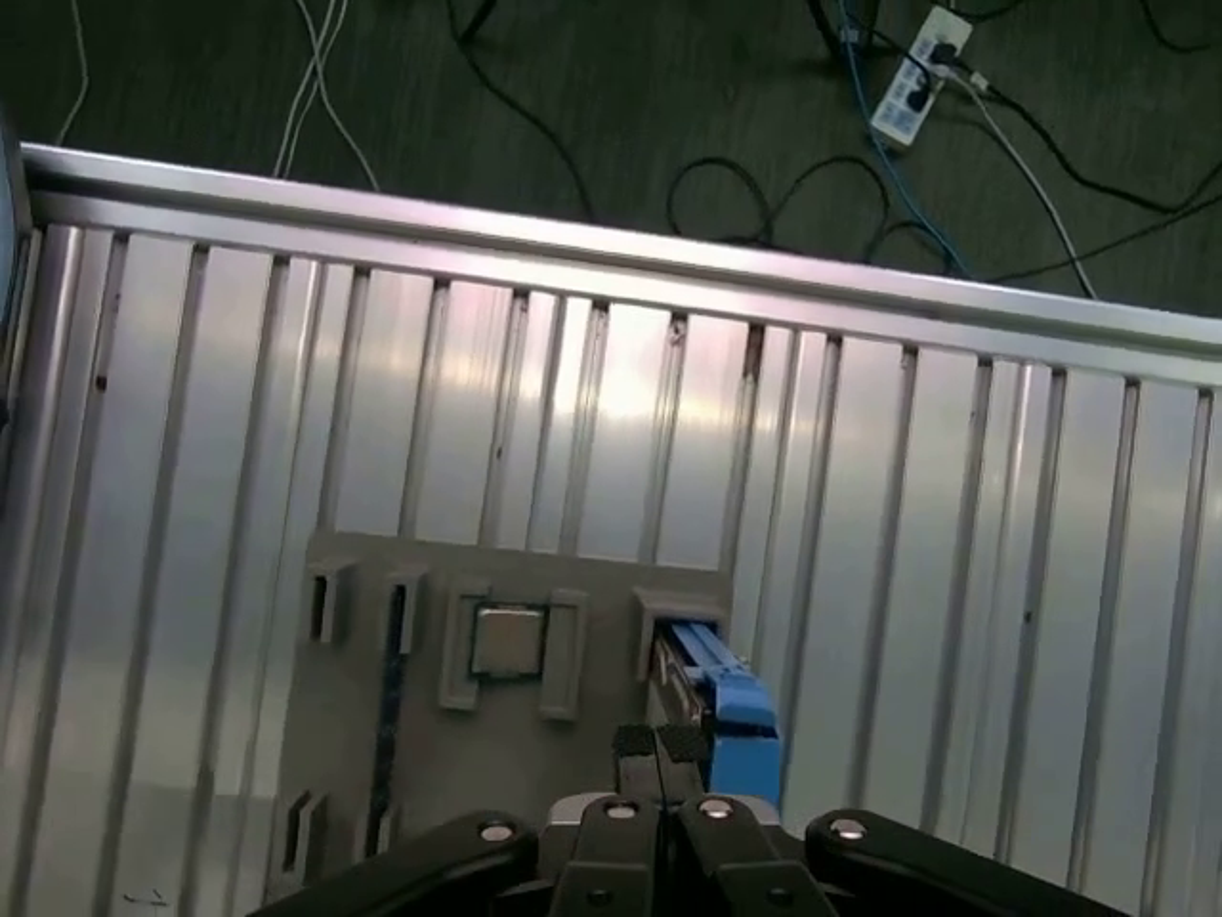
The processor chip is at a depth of 14.0 in.
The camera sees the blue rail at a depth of 8.6 in.
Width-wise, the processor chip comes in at 1.3 in.
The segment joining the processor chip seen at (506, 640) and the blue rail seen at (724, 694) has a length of 6.3 in.
